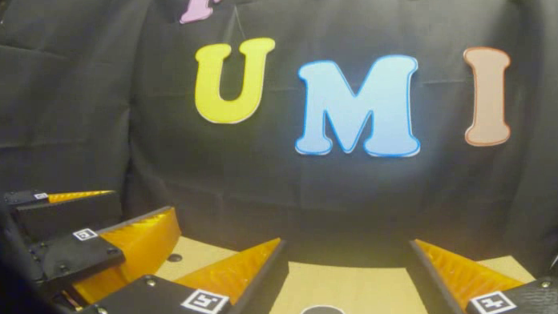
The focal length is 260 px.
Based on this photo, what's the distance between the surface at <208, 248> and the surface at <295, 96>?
639 millimeters or so.
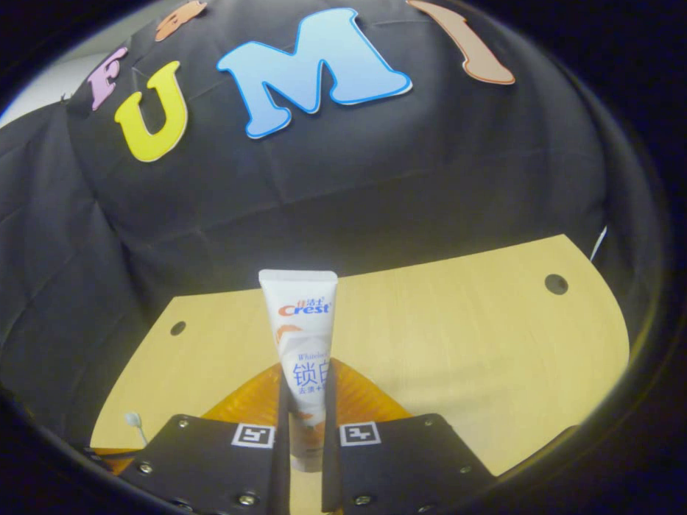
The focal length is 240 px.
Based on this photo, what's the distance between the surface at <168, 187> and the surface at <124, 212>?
282 millimeters or so.
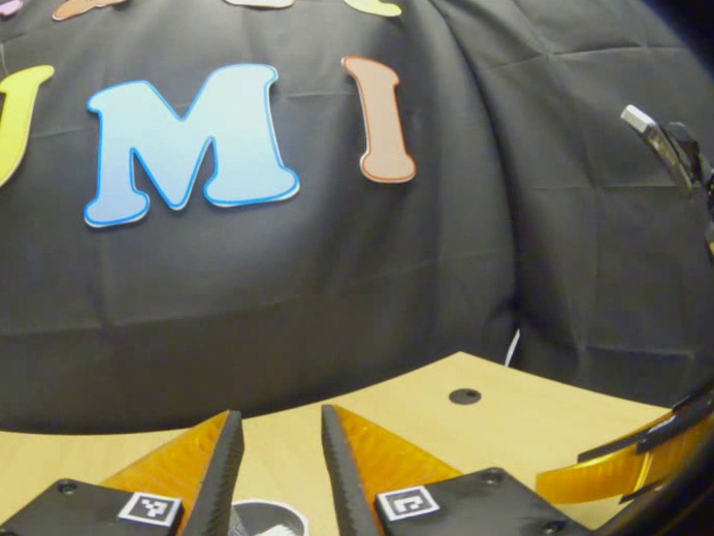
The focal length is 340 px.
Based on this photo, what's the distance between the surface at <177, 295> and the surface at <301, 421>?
321 millimeters or so.
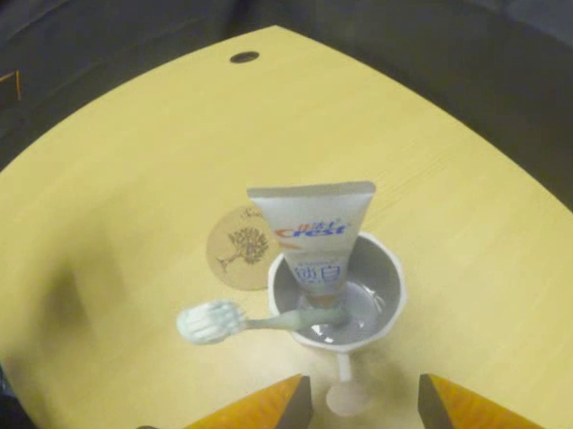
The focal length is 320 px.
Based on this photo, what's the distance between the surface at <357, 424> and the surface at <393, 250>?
171 millimeters or so.
